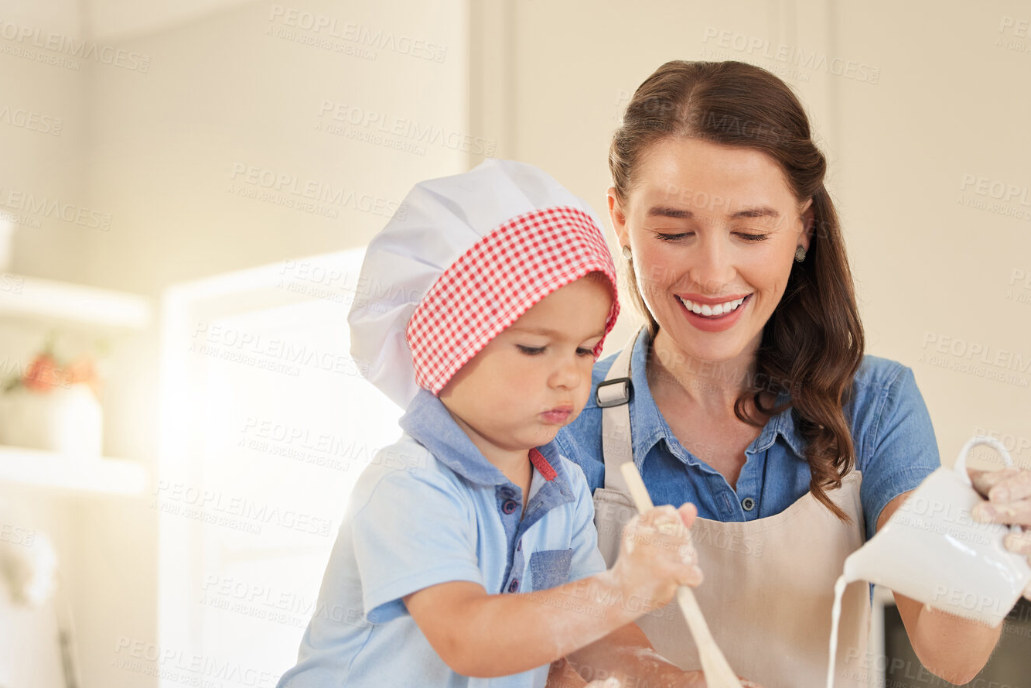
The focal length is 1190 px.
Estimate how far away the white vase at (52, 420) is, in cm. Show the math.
Opposite edges: (2, 420), (103, 420)
True size ~ 26.8 cm
Apparent size = 103 - 2 = 101 px
Distance = focal length * true size / apparent size = 1190 * 26.8 / 101 = 315.8 cm
